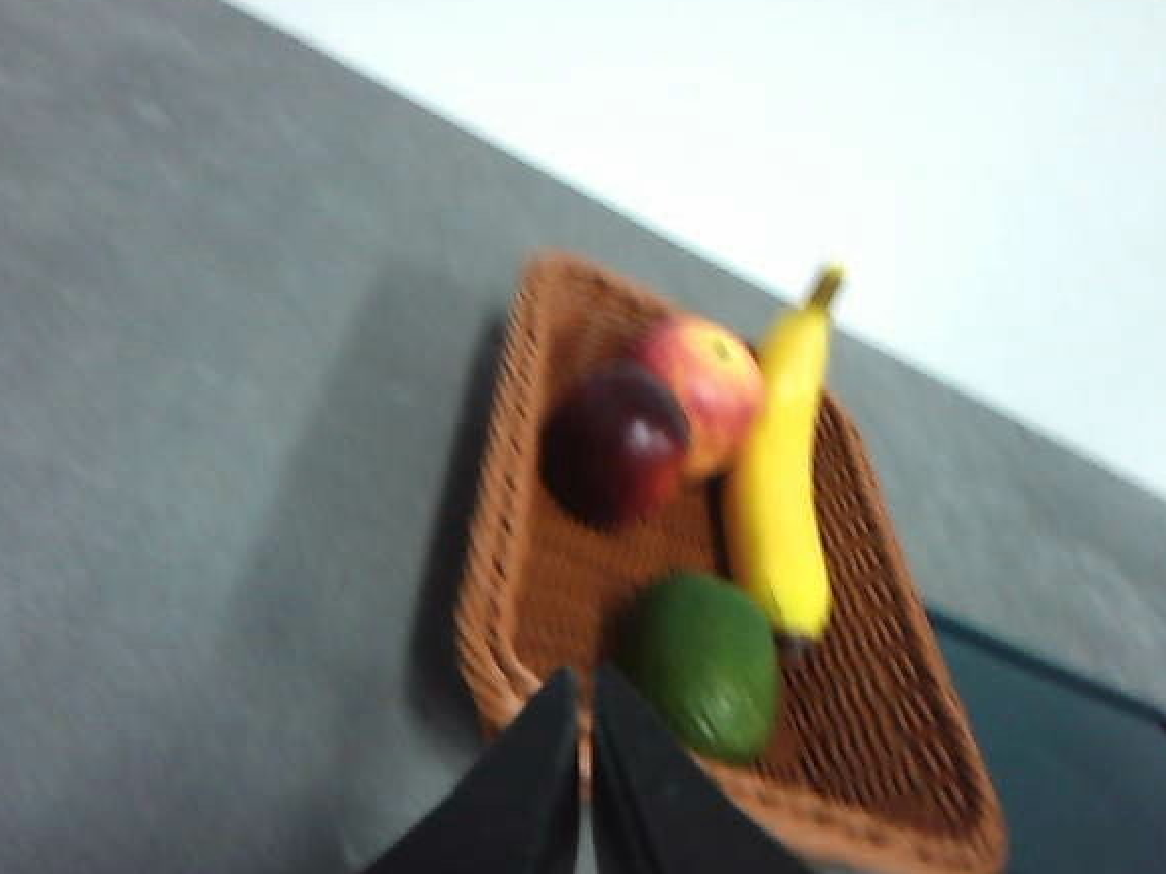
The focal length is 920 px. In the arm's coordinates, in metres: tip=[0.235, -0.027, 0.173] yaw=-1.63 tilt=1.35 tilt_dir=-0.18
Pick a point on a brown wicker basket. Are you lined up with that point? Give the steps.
Brown wicker basket: at (893, 796)
Spot straight below the gripper: below the image
Gap right in the image: about 0.182 m
Gap up in the image: about 0.118 m
Image right, in the arm's axes = (cos(yaw), sin(yaw)) = (cos(-1.63), sin(-1.63)) = (-0.059, -0.998)
Image up, in the arm's axes = (-sin(yaw), cos(yaw)) = (0.998, -0.059)
Move = gap right * image right + gap up * image up = 0.182 * (-0.059, -0.998) + 0.118 * (0.998, -0.059) = (0.107, -0.189) m
Target = tip + move = (0.235, -0.027) + (0.107, -0.189) = (0.342, -0.216) m
Distance to move = sqrt(0.107^2 + (-0.189)^2) = 0.217 m
Lined up (within 0.02 m)? 0.217 >= 0.02, so no
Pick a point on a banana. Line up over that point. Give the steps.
Banana: at (782, 490)
Spot straight below the gripper: below the image
Gap right in the image: about 0.147 m
Gap up in the image: about 0.252 m
Image right, in the arm's axes = (cos(yaw), sin(yaw)) = (cos(-1.63), sin(-1.63)) = (-0.059, -0.998)
Image up, in the arm's axes = (-sin(yaw), cos(yaw)) = (0.998, -0.059)
Move = gap right * image right + gap up * image up = 0.147 * (-0.059, -0.998) + 0.252 * (0.998, -0.059) = (0.243, -0.162) m
Target = tip + move = (0.235, -0.027) + (0.243, -0.162) = (0.478, -0.189) m
Distance to move = sqrt(0.243^2 + (-0.162)^2) = 0.292 m
Lined up before moving (within 0.02 m)? 0.292 >= 0.02, so no
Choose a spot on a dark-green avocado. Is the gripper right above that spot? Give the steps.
Dark-green avocado: at (703, 662)
Spot straight below the gripper: below the image
Gap right in the image: about 0.089 m
Gap up in the image: about 0.120 m
Image right, in the arm's axes = (cos(yaw), sin(yaw)) = (cos(-1.63), sin(-1.63)) = (-0.059, -0.998)
Image up, in the arm's axes = (-sin(yaw), cos(yaw)) = (0.998, -0.059)
Move = gap right * image right + gap up * image up = 0.089 * (-0.059, -0.998) + 0.120 * (0.998, -0.059) = (0.115, -0.096) m
Target = tip + move = (0.235, -0.027) + (0.115, -0.096) = (0.350, -0.123) m
Distance to move = sqrt(0.115^2 + (-0.096)^2) = 0.150 m
Lined up (within 0.02 m)? 0.150 >= 0.02, so no
